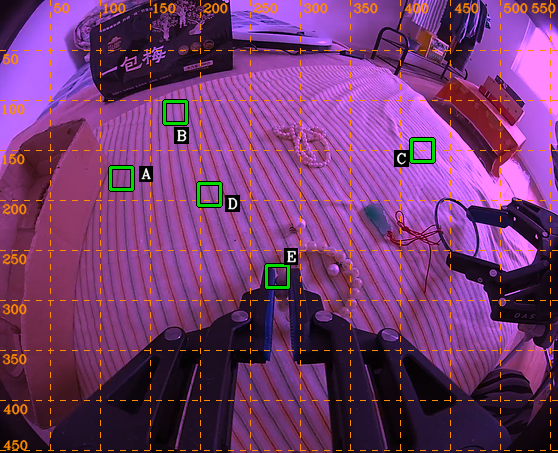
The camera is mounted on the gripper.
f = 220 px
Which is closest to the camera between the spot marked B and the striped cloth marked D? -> The striped cloth marked D
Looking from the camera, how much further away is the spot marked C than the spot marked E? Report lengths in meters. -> Roughly 0.098 meters
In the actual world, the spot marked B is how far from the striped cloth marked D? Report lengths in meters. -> Roughly 0.134 meters
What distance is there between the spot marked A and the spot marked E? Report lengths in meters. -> Roughly 0.167 meters
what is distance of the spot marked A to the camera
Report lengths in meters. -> Roughly 0.158 meters
